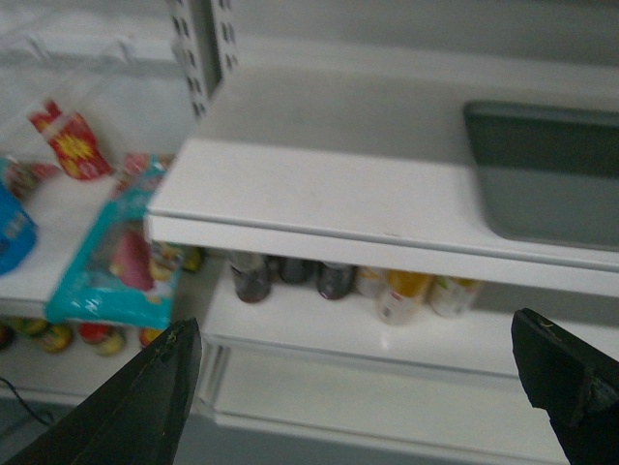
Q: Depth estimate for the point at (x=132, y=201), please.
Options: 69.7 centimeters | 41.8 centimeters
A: 69.7 centimeters
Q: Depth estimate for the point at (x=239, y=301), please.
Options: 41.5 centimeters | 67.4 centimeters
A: 67.4 centimeters
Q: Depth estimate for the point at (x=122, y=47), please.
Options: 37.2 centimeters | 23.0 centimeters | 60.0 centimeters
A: 60.0 centimeters
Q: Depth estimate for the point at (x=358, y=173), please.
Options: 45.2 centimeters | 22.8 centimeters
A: 45.2 centimeters
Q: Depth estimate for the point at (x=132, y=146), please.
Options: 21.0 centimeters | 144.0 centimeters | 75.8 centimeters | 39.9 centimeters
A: 75.8 centimeters
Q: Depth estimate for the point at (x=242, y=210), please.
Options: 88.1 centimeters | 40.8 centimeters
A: 40.8 centimeters
